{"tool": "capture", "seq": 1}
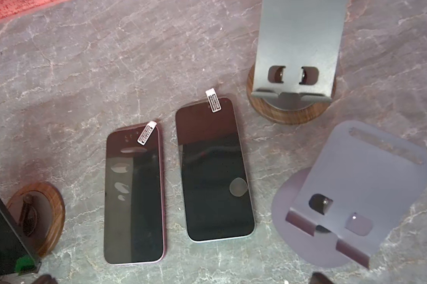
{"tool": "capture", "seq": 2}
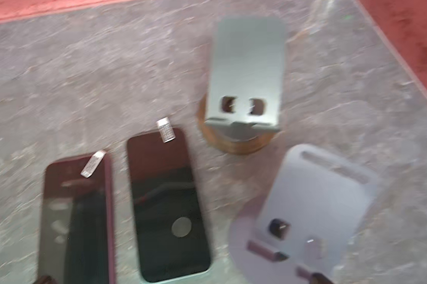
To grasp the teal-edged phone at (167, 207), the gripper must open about 68 millimeters.
